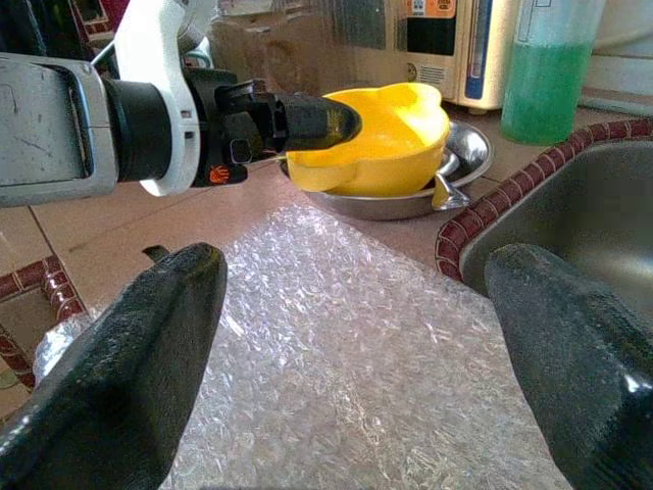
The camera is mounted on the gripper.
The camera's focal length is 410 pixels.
What's the distance from my viewpoint to the surface at (250, 267) (centimeters)? 23.6 cm.
In the actual world, the surface at (341, 445) is how far from the surface at (206, 140) (centimeters)? 14.6 cm.
what is distance of the surface at (111, 50) to the camera
Measure in centimeters. 22.3 cm.
what's the real distance the surface at (135, 79) to the surface at (538, 27)
Measure in centimeters. 30.0 cm.
the depth at the surface at (206, 140) (centimeters)? 20.0 cm.
What is the depth value of the surface at (135, 79) (centimeters)? 19.8 cm.
